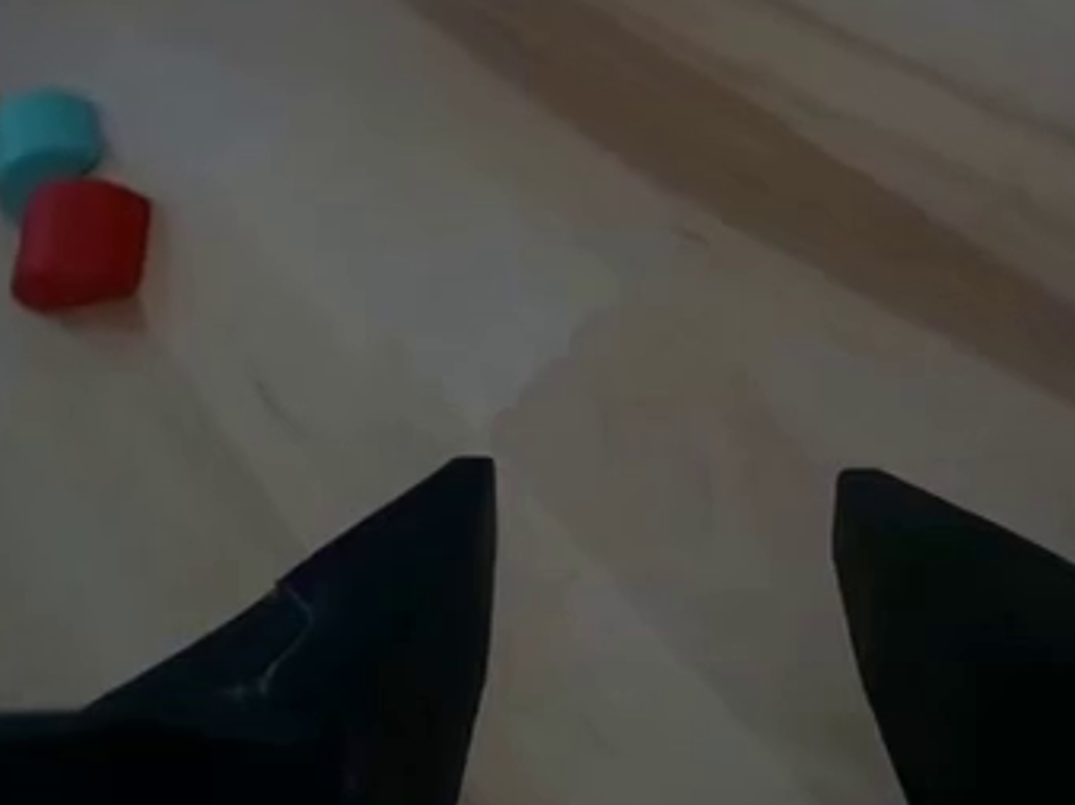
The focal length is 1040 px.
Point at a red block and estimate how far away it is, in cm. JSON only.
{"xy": [84, 227], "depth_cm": 28.3}
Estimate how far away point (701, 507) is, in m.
0.20
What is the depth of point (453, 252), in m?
0.24
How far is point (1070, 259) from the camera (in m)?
0.18
